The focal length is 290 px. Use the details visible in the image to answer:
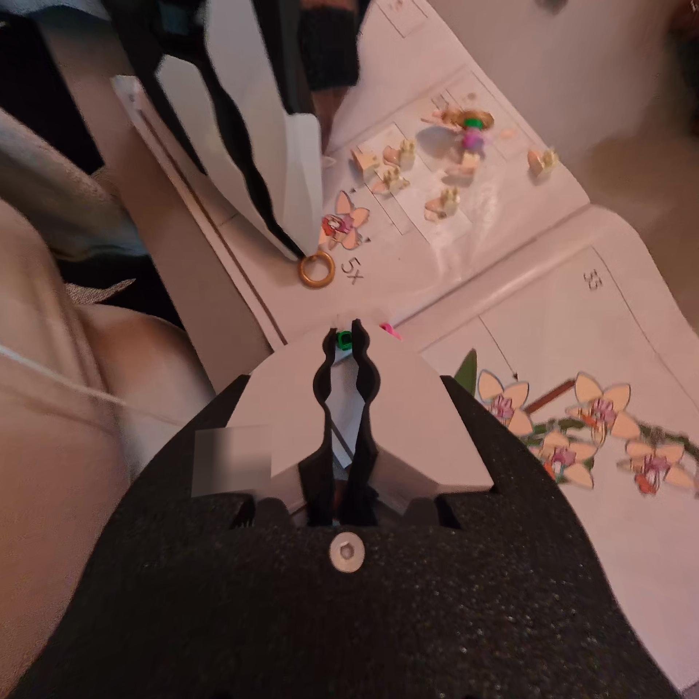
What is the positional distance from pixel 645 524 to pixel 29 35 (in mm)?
479

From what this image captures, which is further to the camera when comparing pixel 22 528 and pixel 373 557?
pixel 22 528

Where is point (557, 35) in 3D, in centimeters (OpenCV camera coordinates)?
(11.4, -17.2, 16.1)

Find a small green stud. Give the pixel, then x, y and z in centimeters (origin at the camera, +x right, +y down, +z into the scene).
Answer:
(343, 338), at (-0.3, -0.6, 15.1)

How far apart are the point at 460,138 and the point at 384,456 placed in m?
0.174

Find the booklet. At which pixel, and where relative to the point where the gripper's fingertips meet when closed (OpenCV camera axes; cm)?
(530, 303), offset (9.2, -1.2, 0.3)

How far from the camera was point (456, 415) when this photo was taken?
8.0cm

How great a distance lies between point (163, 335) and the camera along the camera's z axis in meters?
0.231

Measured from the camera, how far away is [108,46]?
0.594ft

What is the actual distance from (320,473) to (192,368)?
18.9cm

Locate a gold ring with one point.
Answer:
(304, 280)

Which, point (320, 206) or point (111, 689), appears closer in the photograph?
point (111, 689)

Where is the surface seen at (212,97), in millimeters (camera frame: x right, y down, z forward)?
(-55, -100, 117)

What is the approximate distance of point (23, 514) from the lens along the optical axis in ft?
0.346

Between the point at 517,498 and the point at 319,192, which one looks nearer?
the point at 517,498

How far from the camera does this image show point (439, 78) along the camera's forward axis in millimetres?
163

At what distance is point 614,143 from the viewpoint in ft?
0.501

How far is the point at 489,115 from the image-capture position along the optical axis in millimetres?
143

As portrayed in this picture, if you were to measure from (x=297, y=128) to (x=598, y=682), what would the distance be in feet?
0.495

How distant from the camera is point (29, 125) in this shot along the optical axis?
0.215 m
